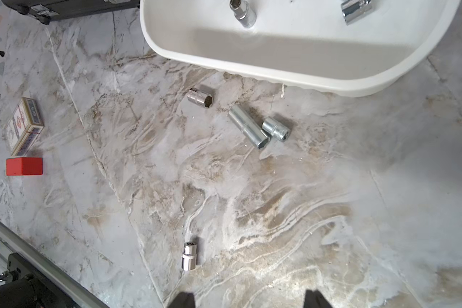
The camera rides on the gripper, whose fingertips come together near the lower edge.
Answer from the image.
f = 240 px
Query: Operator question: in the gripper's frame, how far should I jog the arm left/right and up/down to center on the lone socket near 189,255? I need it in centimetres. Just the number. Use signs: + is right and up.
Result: [-6.8, -11.3]
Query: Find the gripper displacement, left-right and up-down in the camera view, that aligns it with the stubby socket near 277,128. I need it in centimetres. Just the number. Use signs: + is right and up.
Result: [2.3, 1.6]
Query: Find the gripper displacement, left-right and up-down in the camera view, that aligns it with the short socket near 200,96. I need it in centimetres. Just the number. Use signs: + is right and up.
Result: [-5.6, 3.2]
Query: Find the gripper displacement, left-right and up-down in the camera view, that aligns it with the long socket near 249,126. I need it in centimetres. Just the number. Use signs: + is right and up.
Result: [-0.3, 1.4]
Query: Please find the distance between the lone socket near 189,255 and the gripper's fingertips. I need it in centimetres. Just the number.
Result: 18.8
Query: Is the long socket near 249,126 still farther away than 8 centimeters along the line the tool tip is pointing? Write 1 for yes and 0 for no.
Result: 1
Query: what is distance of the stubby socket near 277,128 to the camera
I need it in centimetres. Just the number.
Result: 22.4
